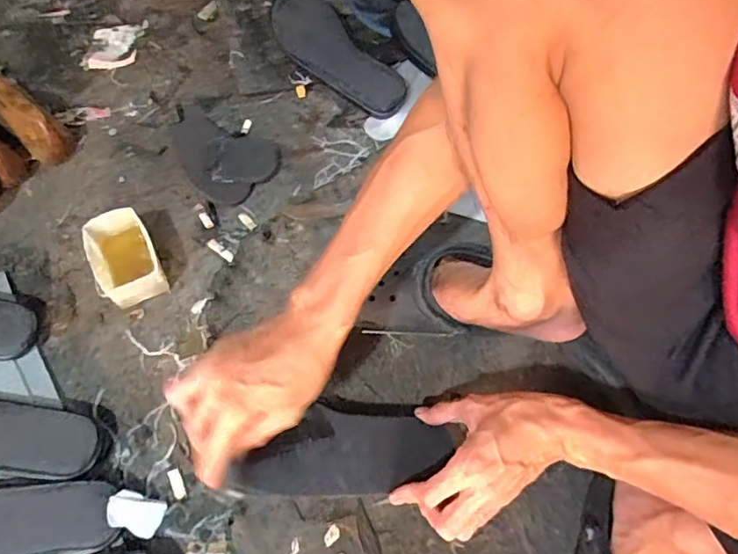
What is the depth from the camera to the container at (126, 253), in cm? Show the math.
Opposite edges: (104, 213), (140, 305)
Physical size across the view ≈ 11.6 cm
Size in the image = √((140 − 104)² + (305 − 213)²) = 99 px
Focal length ≈ 540 px
Depth = focal length × physical size ÷ size in the image = 540 × 11.6 ÷ 99 = 63.3 cm
